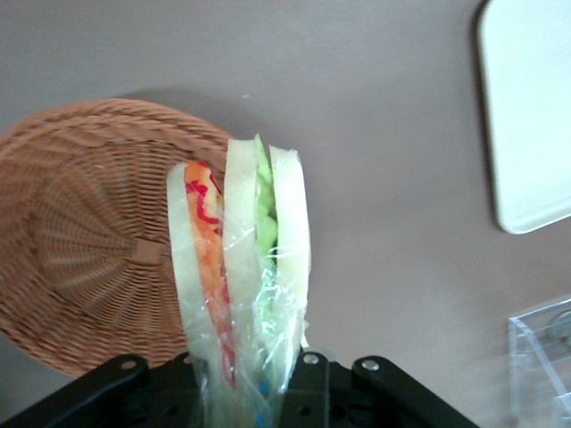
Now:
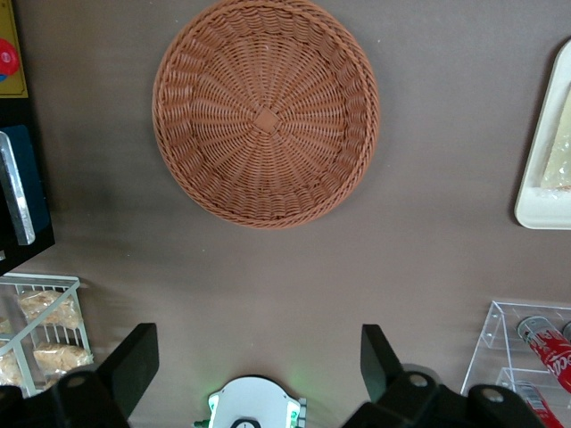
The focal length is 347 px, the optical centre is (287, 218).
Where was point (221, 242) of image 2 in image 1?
hidden
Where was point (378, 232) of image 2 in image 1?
[350, 305]
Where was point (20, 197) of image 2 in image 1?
out of view
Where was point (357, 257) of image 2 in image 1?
[338, 340]
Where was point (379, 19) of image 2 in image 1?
[233, 69]
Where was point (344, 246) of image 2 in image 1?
[318, 335]
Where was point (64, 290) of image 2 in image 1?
out of view
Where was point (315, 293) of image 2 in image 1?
hidden
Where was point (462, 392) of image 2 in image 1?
[515, 415]
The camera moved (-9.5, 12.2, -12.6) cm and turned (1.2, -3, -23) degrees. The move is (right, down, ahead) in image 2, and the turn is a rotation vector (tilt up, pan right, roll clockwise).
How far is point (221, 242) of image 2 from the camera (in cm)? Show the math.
In image 1: hidden, so can't triangulate
Depth ≈ 57.7 cm
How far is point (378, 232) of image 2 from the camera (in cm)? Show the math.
In image 1: (350, 305)
Lens distortion: small
Without the rotation = (350, 305) rotated by (-1.2, 3, 23) degrees = (328, 335)
Shift in y = 335 - 232 = 103 px
Pixels from centre = 335 - 218 = 117 px
Depth = (focal length * move down - pixels from centre * move ahead) / shift = (347 * 12.2 - 117 * (-12.6)) / 103 = (4233.4 - (-1474.2)) / 103 = 5707.6 / 103 = 55.4 cm
